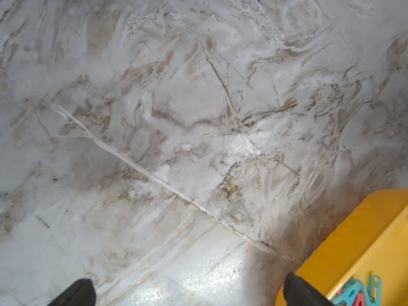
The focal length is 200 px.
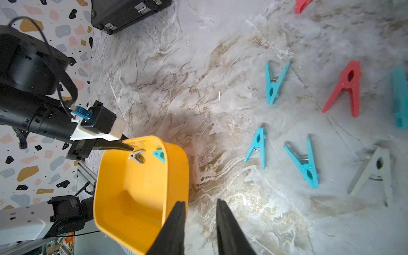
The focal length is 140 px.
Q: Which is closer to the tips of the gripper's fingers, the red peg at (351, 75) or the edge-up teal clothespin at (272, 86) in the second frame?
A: the edge-up teal clothespin
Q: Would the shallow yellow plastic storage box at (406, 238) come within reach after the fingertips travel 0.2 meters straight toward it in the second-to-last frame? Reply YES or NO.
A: NO
